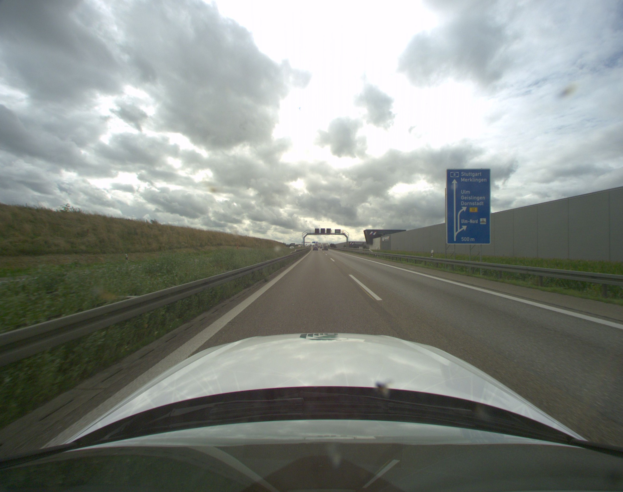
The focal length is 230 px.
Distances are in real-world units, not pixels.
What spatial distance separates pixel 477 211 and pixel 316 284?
15510mm

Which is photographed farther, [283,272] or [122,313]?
[283,272]

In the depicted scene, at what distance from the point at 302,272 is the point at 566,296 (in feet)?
36.0

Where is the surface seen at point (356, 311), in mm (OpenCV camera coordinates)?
(948, 1554, 5455)

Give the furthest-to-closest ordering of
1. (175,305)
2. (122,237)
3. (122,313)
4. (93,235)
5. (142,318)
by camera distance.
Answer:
(122,237), (93,235), (175,305), (142,318), (122,313)

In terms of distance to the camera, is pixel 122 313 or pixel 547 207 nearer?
pixel 122 313

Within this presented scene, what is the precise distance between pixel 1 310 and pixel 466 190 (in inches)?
872

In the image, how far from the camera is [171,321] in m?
4.56

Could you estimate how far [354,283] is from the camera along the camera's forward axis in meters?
9.79

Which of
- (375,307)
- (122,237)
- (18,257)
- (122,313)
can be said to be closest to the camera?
(122,313)

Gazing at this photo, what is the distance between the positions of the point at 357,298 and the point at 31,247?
26.2m

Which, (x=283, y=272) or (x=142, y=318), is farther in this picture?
(x=283, y=272)

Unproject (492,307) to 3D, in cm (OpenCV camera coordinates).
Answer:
(434, 153, 573)

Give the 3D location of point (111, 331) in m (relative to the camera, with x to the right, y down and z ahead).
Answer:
(-2.75, 1.16, 3.14)

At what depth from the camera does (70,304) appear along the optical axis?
3.12 m

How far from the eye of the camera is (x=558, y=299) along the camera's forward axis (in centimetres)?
664

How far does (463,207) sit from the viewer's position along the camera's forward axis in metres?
17.9

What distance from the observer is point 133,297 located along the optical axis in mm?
3724

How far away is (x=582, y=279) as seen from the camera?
24.3 ft

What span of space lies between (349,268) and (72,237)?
27734 mm

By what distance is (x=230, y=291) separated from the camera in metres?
7.38

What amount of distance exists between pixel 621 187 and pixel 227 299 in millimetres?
71710

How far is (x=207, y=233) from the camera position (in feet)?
194
